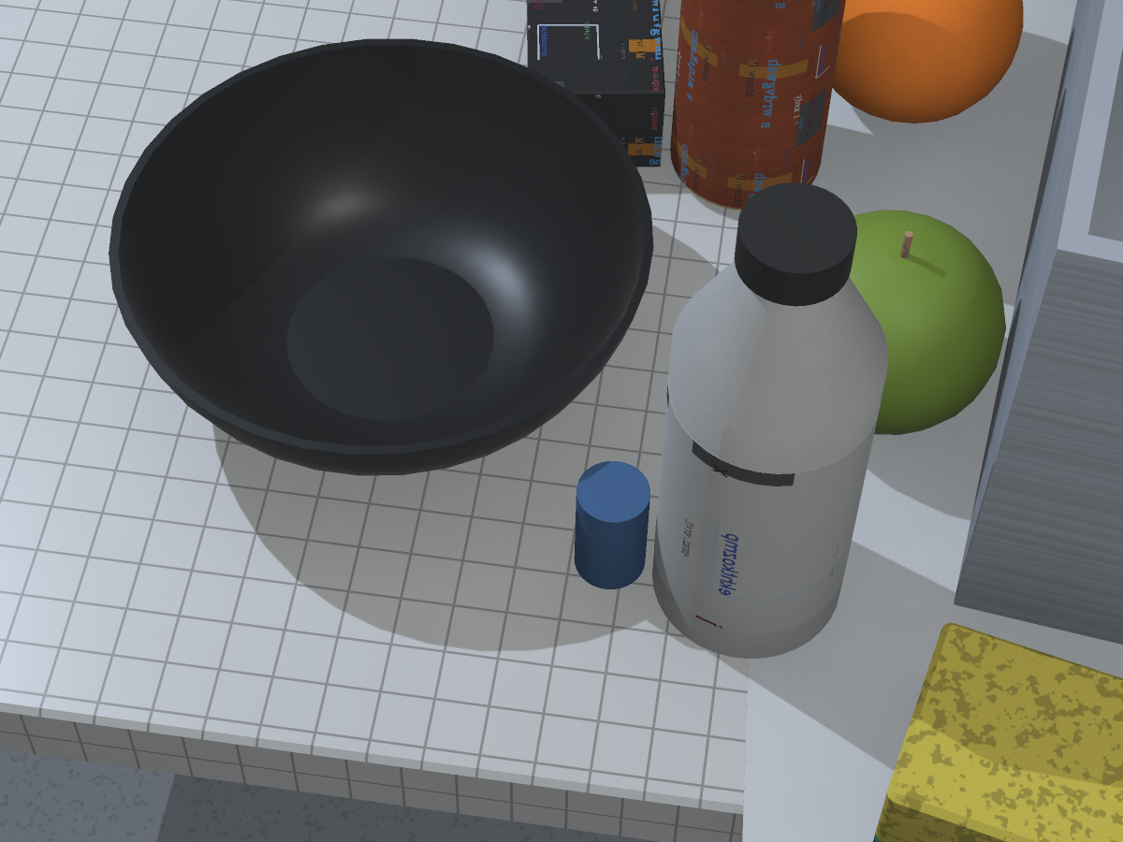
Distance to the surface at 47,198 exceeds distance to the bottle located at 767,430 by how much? The gap is 19.9 cm.
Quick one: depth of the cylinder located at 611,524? Approximately 68.0 cm.
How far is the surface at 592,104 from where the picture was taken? That's 78.4 cm.
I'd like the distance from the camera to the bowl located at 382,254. Around 78.1 cm.
